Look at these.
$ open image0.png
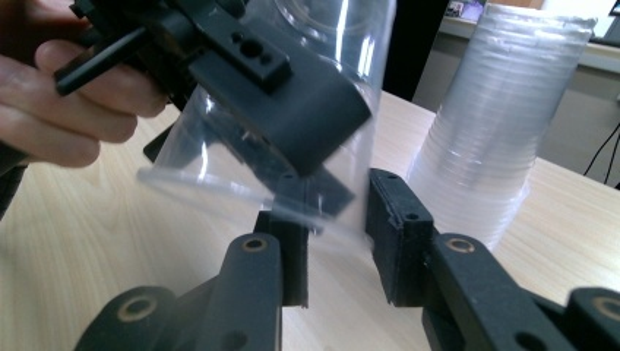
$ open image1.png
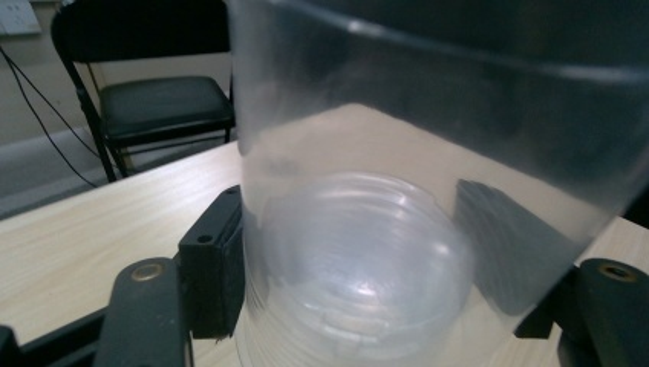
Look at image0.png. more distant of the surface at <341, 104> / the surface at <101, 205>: The surface at <101, 205>.
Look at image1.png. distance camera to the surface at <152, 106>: 102.7 cm.
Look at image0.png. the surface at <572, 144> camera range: 124.1 cm.
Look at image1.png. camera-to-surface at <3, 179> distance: 112.3 cm.
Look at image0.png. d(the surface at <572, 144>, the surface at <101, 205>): 156.0 cm.
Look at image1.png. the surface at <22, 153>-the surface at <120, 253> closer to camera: The surface at <120, 253>.
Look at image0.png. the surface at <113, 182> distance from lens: 30.0 cm.
